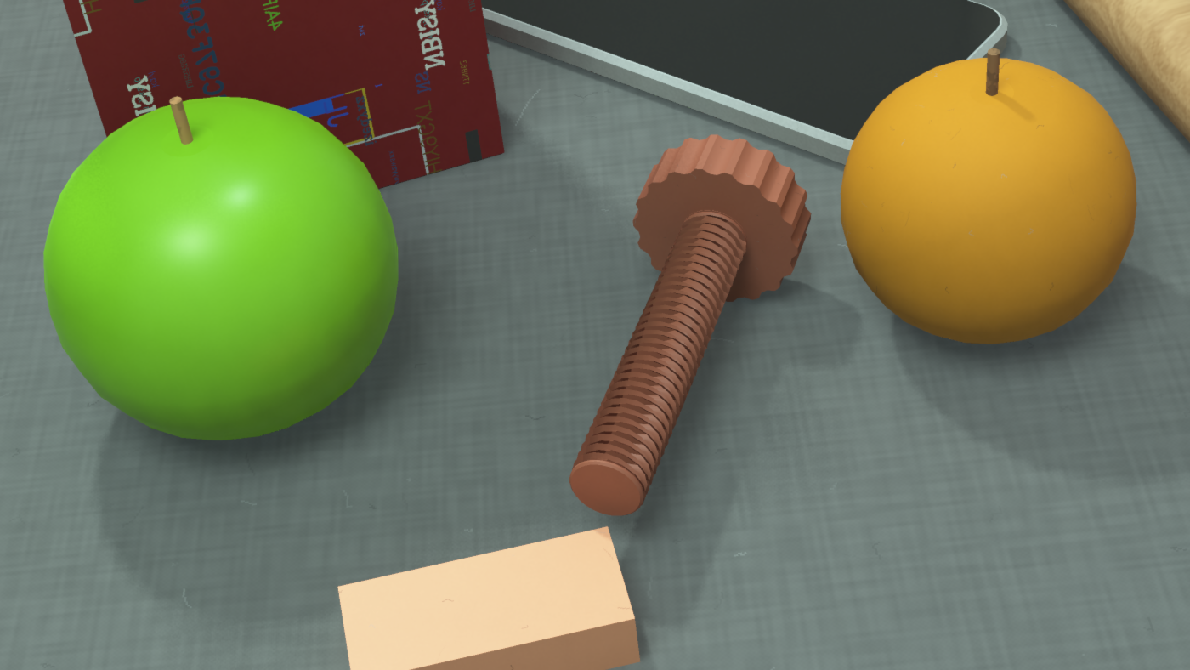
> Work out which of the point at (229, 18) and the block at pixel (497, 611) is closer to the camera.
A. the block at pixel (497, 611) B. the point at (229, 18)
A. the block at pixel (497, 611)
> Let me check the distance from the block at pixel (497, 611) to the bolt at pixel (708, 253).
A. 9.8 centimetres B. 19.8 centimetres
A. 9.8 centimetres
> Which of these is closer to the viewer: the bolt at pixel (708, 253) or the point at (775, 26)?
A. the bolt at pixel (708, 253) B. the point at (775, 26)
A. the bolt at pixel (708, 253)
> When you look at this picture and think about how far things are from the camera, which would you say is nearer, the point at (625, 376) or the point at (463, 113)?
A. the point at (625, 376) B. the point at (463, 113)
A. the point at (625, 376)
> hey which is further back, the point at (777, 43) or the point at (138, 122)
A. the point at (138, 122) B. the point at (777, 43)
B. the point at (777, 43)
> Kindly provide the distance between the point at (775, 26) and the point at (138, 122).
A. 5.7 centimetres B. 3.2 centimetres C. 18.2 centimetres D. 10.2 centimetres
C. 18.2 centimetres
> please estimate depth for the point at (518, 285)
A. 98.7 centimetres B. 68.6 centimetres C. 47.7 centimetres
C. 47.7 centimetres
